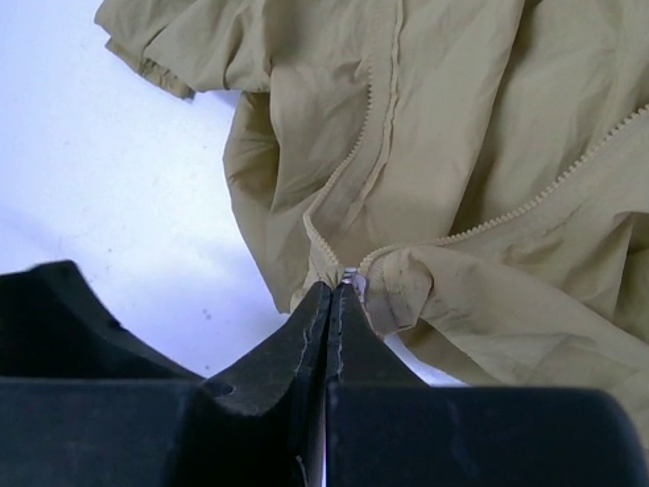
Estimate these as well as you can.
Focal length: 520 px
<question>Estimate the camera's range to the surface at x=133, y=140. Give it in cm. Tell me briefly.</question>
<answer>From where the picture was taken, the surface at x=133, y=140 is about 42.2 centimeters away.</answer>
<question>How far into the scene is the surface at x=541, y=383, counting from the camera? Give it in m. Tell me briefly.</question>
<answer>The depth of the surface at x=541, y=383 is 0.245 meters.</answer>
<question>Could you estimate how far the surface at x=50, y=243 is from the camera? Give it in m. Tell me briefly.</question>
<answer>In camera coordinates, the surface at x=50, y=243 has a depth of 0.480 meters.</answer>
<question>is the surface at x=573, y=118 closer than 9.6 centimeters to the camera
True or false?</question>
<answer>false</answer>
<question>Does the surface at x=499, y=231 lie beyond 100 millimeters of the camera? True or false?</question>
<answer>true</answer>
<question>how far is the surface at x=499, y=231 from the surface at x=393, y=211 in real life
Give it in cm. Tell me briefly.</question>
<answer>The distance of the surface at x=393, y=211 from the surface at x=499, y=231 is about 6.3 centimeters.</answer>
